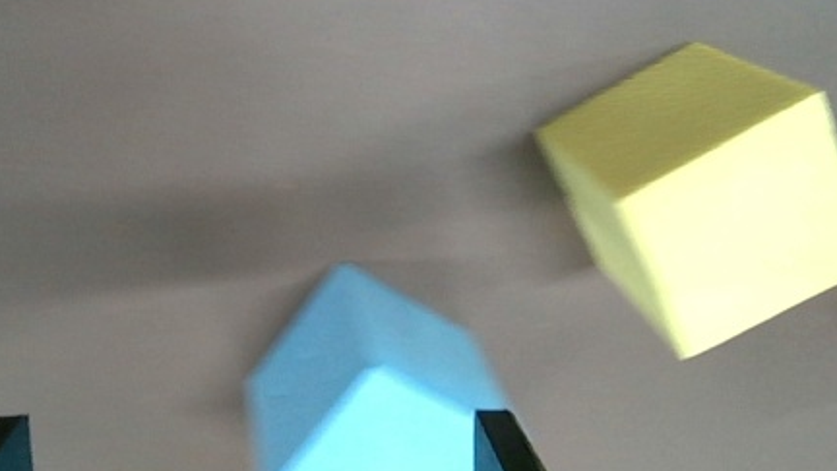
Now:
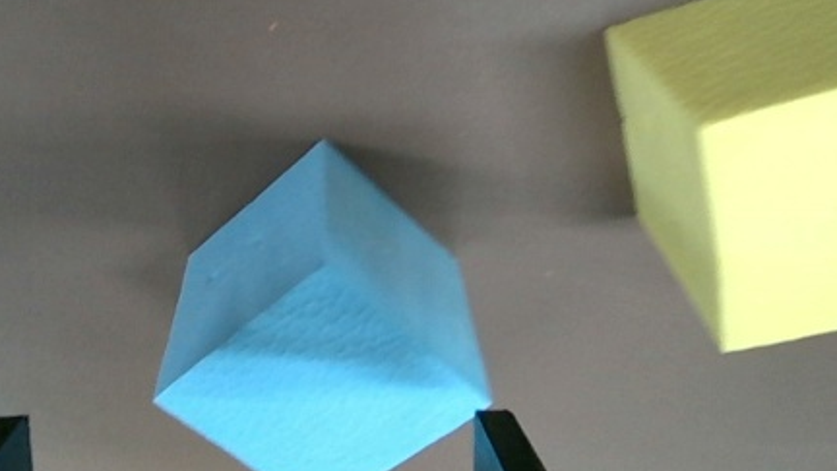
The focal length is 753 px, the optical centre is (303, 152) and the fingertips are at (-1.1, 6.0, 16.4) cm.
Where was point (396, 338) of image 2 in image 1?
[440, 409]
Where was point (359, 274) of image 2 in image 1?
[398, 365]
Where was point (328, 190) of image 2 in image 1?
[357, 304]
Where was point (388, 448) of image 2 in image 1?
out of view
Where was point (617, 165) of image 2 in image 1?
[570, 229]
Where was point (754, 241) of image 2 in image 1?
[680, 272]
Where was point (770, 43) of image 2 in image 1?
[655, 122]
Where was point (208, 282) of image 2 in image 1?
[276, 399]
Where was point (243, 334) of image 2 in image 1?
[315, 436]
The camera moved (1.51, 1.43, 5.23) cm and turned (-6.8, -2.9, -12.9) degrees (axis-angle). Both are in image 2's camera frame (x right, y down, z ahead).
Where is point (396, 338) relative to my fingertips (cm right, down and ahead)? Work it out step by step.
Match in image 1: (440, 409)
Lens distortion: small, but the shift is too small to rely on once the turn is undone
Depth by eye ≈ 17.2 cm
Right of the camera = (x - centre x) × depth / focal length = (396 - 303) × 17.2 / 753 = 2.1 cm
Down from the camera = (y - centre y) × depth / focal length = (338 - 152) × 17.2 / 753 = 4.2 cm
From the fingertips = (right, down, depth) - fingertips = (2.1, 4.2, 17.2) - (-1.1, 6.0, 16.4) = (3.2, -1.8, 0.8) cm
Would the fingertips close on that exact spot? maybe
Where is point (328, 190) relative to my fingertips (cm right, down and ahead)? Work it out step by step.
Match in image 1: (357, 304)
Lens distortion: small
Corrected for the turn = (357, 304) rotated by (6.8, 2.9, 12.9) degrees = (369, 226)
Shift in x = 369 - 328 = 41 px
Pixels from centre = 369 - 303 = 66 px
Depth = (focal length × move right - pixels from centre × move ahead) / shift = (753 × 1.51 - 66 × 5.23) / 41 = (1137.03 - 345.18) / 41 = 791.85 / 41 = 19.3 cm
Right of the camera = (x - centre x) × depth / focal length = (328 - 303) × 19.3 / 753 = 0.6 cm
Down from the camera = (y - centre y) × depth / focal length = (190 - 152) × 19.3 / 753 = 1.0 cm
From the fingertips = (right, down, depth) - fingertips = (0.6, 1.0, 19.3) - (-1.1, 6.0, 16.4) = (1.7, -5.0, 2.9) cm
Would the fingertips close on that exact spot? no
